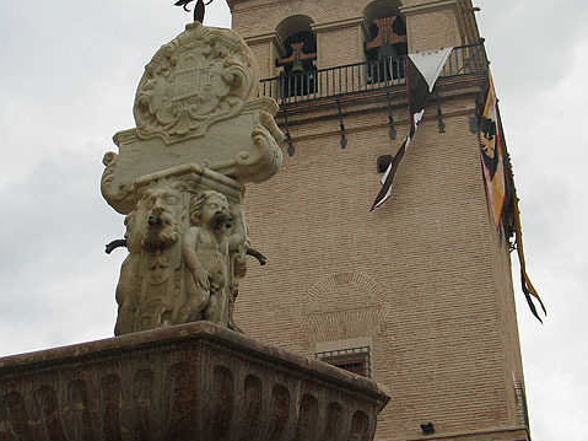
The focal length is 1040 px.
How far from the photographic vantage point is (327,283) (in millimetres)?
17054

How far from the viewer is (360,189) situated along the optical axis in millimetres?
17809

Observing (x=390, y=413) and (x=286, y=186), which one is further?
(x=286, y=186)

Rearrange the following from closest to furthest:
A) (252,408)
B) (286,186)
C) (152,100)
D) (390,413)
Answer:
1. (252,408)
2. (152,100)
3. (390,413)
4. (286,186)

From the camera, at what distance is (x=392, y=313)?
16.4 metres

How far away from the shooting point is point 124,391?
5095mm

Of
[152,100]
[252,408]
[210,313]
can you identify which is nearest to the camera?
[252,408]

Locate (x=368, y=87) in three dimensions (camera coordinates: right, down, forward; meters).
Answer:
(1.37, -2.43, 19.05)

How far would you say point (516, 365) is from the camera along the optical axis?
1755 centimetres

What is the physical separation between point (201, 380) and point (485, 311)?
11417 mm

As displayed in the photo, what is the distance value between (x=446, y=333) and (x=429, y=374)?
2.34 feet

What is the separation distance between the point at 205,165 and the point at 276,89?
13330mm

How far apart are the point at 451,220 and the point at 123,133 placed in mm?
10326

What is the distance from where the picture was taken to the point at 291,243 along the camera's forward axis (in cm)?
1770

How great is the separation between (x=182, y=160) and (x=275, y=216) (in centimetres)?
1119

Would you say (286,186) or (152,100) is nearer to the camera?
(152,100)

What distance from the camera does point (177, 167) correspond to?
263 inches

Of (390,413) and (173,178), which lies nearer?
(173,178)

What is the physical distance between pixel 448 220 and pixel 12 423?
1230 cm

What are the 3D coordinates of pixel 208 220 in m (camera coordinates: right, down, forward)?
(-0.52, 0.00, 6.33)

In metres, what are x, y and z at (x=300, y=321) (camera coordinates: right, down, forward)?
(0.10, 1.62, 16.91)

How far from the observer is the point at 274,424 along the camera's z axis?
5240mm

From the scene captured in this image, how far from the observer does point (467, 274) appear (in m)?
16.3
